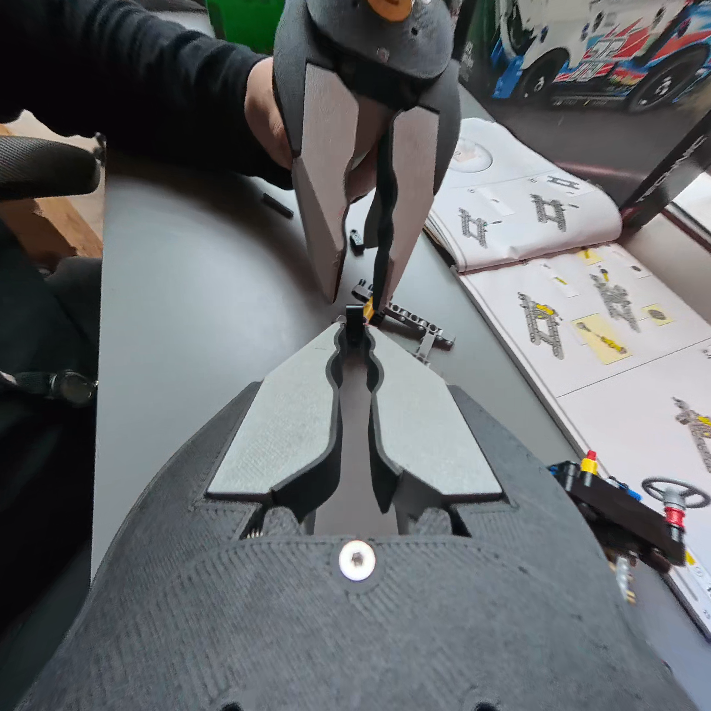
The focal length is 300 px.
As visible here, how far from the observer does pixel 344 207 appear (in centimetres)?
13.5

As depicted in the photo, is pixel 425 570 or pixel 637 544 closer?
pixel 425 570

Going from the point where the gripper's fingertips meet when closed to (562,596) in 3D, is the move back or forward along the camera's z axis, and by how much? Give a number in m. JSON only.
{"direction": "back", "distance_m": 0.107}

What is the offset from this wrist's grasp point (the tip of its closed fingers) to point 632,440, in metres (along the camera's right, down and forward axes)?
(0.188, 0.072, 0.049)

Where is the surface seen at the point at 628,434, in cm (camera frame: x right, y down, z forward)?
(18.6, 5.4, 20.3)

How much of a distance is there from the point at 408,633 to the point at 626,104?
44.2 cm

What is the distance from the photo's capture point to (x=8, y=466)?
7.11 inches

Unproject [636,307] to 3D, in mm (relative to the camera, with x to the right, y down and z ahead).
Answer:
(249, -43, 265)

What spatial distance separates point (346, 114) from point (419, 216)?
55 mm

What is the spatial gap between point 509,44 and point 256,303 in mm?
481

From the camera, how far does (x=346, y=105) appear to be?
135 millimetres

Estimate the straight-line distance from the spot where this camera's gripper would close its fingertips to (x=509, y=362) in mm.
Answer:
142

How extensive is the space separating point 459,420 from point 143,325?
0.23 meters

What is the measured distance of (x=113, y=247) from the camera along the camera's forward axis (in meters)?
0.24

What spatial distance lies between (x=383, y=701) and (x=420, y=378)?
0.07 meters

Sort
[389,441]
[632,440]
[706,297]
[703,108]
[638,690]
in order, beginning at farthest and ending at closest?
[706,297] → [703,108] → [632,440] → [389,441] → [638,690]

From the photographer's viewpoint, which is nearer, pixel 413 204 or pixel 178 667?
pixel 178 667

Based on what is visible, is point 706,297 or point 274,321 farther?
point 706,297

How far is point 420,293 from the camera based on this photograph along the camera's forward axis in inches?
10.00

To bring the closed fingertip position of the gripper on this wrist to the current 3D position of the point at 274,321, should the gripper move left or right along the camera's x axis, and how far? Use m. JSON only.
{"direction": "left", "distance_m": 0.061}

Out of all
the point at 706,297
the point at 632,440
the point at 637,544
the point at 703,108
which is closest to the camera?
the point at 637,544

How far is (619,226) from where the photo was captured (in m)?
0.30

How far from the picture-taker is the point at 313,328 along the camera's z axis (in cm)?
22.6

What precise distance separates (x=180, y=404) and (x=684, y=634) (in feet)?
1.00

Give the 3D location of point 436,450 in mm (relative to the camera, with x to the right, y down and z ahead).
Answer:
(20, 24, 74)

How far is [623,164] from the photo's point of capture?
0.29 metres

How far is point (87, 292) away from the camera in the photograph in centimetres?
34.2
